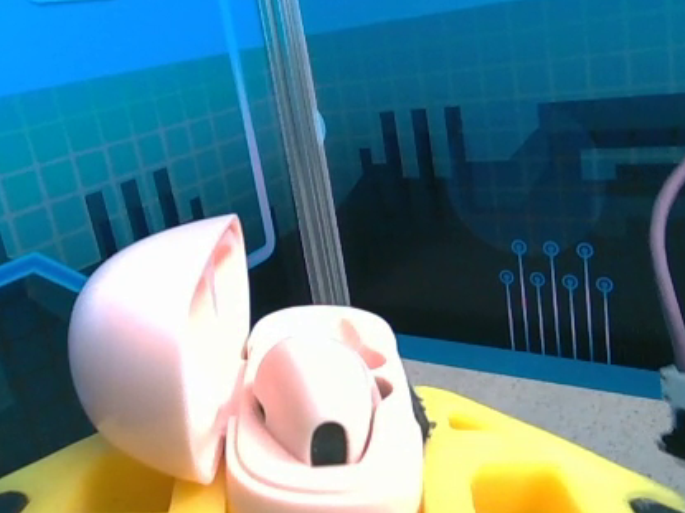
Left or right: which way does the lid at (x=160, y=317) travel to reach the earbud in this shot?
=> Right
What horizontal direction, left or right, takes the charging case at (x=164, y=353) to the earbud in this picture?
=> Right
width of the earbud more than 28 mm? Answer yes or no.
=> No
